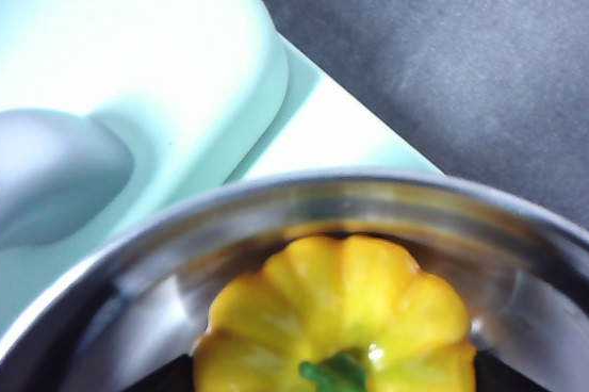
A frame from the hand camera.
Is the yellow-orange pumpkin at [336, 373] less than 9 mm away from the gripper tips or not?
no

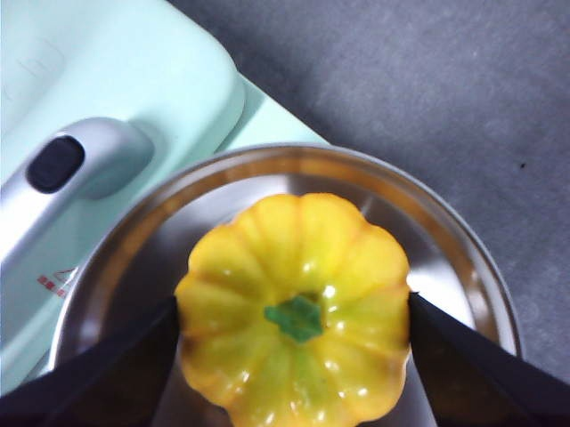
Is the pumpkin at [298, 307] less than 40 mm away from the gripper tips or not?
yes

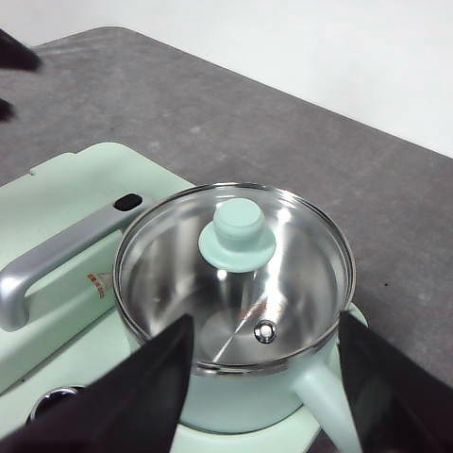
Is the lid at [238, 236] less than 68 mm away from the gripper tips or not?
no

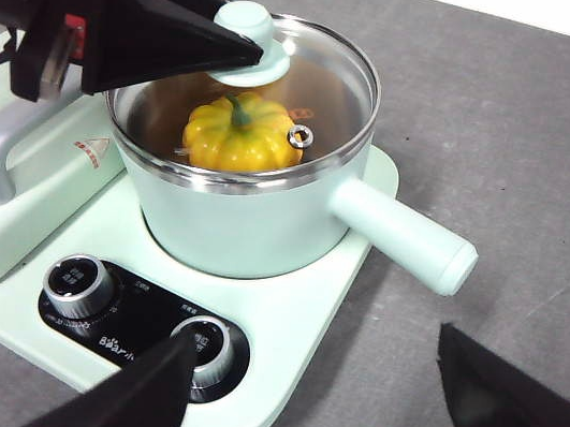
Is the mint-green small steamer at [252, 222] less than 200 mm away from the gripper tips or not?
yes

